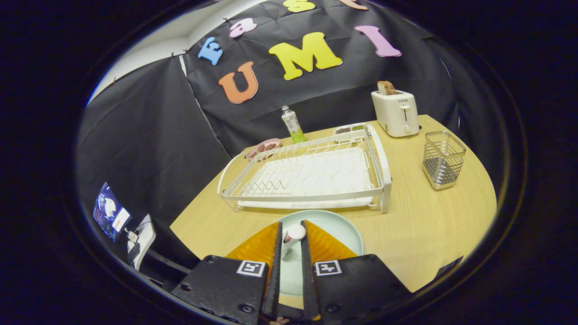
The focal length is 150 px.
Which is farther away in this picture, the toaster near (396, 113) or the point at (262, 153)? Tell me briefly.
Looks like the point at (262, 153).

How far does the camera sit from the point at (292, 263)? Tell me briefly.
I'd say 18.2 centimetres.

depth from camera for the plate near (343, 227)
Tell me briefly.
Roughly 21.8 centimetres from the viewpoint.

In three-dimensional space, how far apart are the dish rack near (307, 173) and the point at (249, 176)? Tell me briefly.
Roughly 23.2 centimetres.

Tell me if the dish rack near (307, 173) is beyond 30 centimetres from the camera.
yes

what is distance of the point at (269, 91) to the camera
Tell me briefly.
Around 74.2 centimetres.

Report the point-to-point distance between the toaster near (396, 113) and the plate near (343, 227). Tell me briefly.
About 42.7 centimetres apart.

